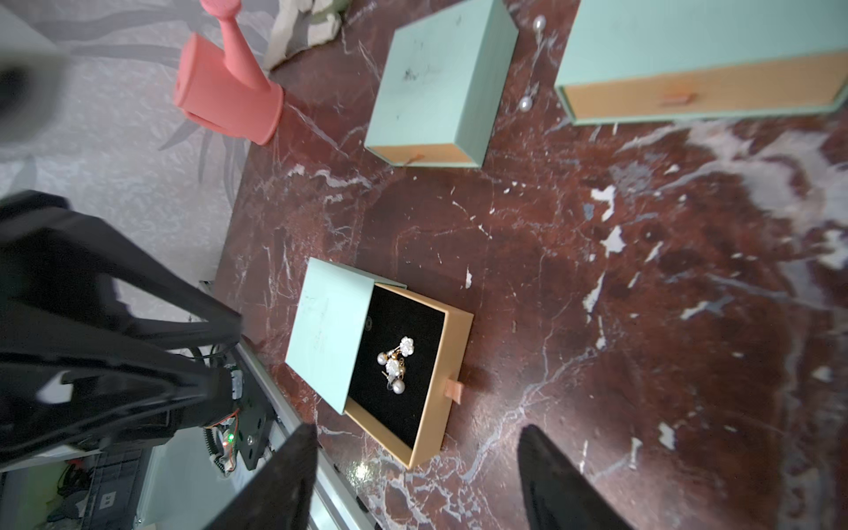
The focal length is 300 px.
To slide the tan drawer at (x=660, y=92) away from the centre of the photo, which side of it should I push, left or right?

Left

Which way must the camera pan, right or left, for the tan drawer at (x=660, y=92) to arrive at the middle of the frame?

Right

